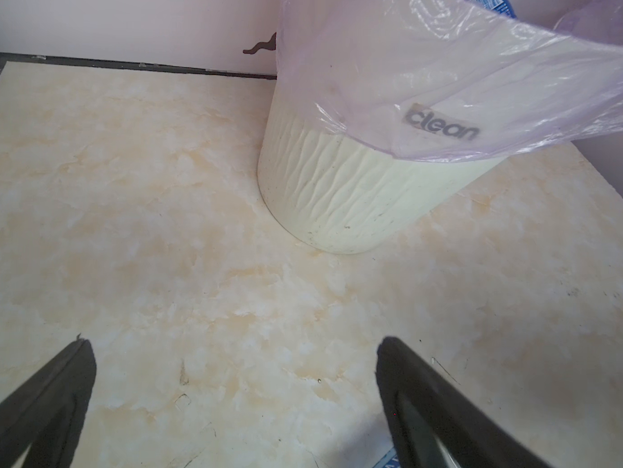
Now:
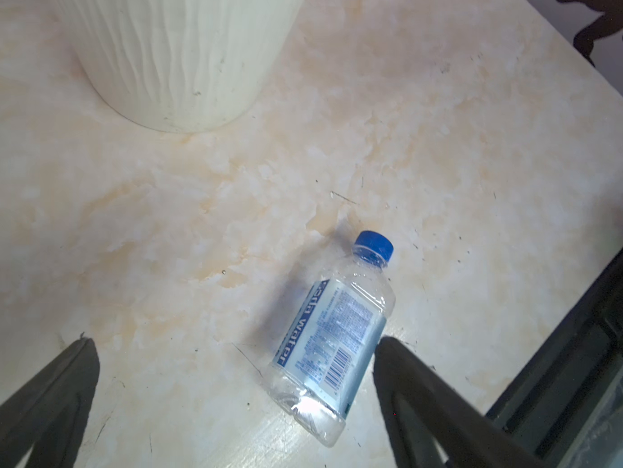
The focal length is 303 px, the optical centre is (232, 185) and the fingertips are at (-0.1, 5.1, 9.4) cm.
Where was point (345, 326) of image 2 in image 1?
out of view
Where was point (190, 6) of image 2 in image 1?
[382, 181]
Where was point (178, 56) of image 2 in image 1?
[352, 201]
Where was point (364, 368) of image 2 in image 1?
out of view
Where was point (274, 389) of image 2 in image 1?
out of view
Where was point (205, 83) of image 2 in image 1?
[357, 223]
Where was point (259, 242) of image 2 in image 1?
[356, 371]
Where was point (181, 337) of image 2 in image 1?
[270, 420]
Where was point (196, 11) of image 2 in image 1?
[383, 184]
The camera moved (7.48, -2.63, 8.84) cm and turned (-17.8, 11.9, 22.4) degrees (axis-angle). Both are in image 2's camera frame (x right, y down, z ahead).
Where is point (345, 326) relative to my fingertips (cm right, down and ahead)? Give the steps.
In image 1: out of view, so can't triangulate
Estimated depth ≈ 23.1 cm
Right of the camera ≈ 8.6 cm
Down from the camera ≈ 10.0 cm
From the fingertips = (right, down, depth) - fingertips = (8.6, 10.0, 23.1) - (-0.1, 5.1, 9.4) = (8.7, 4.9, 13.7) cm
Would the fingertips close on that exact spot? no
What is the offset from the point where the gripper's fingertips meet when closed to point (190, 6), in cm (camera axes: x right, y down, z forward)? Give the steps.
In image 1: (382, 181)
Lens distortion: small
Without the rotation = (382, 181) rotated by (17.8, -11.9, -22.4) degrees = (289, 43)
Parallax in x = 289 - 190 = 99 px
Pixels from centre = 289 - 232 = 57 px
Depth = (focal length · move right - pixels from centre · move ahead) / parallax = (303 · 7.48 - 57 · 8.84) / 99 = (2266.44 - 503.88) / 99 = 1762.56 / 99 = 17.8 cm
Right of the camera ≈ -2.5 cm
Down from the camera ≈ -9.8 cm
From the fingertips = (right, down, depth) - fingertips = (-2.5, -9.8, 17.8) - (-0.1, 5.1, 9.4) = (-2.4, -14.9, 8.4) cm
Would the fingertips close on that exact spot? no
